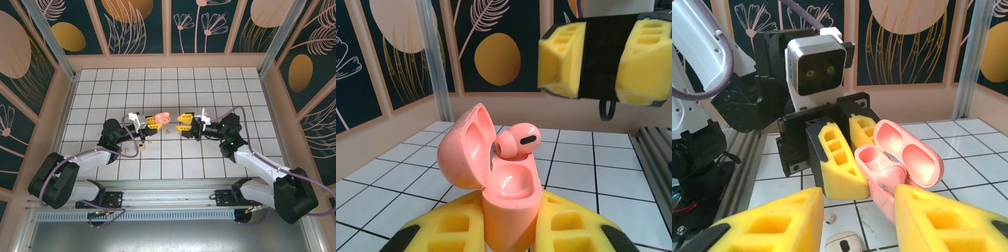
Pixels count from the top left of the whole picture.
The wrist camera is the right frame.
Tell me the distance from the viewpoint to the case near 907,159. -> 144 millimetres
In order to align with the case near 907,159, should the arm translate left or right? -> right
